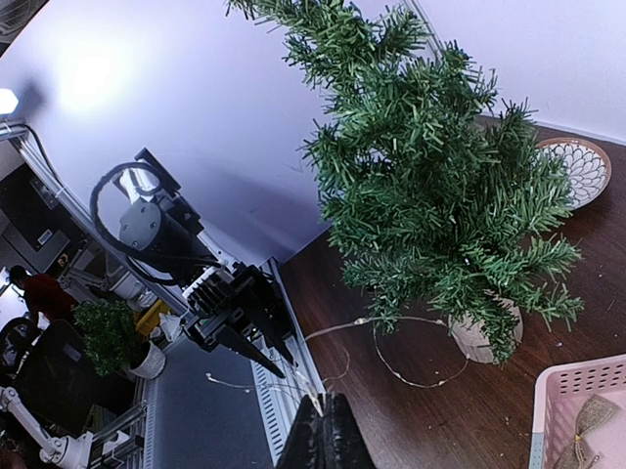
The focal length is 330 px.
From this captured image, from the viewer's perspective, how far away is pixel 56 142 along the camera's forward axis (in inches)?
23.86

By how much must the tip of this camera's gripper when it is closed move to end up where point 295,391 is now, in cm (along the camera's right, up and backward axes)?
(-3.9, -21.6, -42.7)

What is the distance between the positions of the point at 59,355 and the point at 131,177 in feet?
4.157

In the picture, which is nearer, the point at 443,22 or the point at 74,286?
the point at 443,22

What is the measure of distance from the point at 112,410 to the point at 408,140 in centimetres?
164.6

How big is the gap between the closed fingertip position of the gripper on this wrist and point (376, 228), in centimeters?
18.0

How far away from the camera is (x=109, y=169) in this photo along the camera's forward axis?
2.221 ft

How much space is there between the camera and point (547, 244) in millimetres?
216

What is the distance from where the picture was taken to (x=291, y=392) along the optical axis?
521 mm

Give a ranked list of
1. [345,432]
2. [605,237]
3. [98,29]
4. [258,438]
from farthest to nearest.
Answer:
[98,29]
[258,438]
[605,237]
[345,432]

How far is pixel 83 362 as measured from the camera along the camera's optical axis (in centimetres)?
119.6

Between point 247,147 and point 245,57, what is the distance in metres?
0.218

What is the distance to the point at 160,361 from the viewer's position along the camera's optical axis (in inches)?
32.11

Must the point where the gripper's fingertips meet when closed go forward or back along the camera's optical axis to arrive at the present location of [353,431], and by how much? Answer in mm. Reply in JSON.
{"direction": "back", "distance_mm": 22}

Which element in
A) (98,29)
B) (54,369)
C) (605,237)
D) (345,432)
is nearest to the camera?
(345,432)

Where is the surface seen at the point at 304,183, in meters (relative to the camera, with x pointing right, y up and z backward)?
(-0.033, 0.125, -0.842)

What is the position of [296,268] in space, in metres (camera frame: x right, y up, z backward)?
(-0.051, -0.088, -0.801)

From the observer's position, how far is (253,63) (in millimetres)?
694

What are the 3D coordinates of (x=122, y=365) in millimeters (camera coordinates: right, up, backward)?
(-506, -348, -711)

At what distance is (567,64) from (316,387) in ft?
2.526

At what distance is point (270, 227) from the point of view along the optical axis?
0.858 metres

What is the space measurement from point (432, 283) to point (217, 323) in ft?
0.669

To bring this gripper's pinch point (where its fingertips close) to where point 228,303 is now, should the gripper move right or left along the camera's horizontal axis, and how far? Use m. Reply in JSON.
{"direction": "left", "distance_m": 0.088}

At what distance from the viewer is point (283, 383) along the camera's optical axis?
54.8 centimetres

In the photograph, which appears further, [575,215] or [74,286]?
[74,286]

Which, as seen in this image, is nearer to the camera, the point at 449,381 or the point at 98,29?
the point at 449,381

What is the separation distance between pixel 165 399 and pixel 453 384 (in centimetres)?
68.6
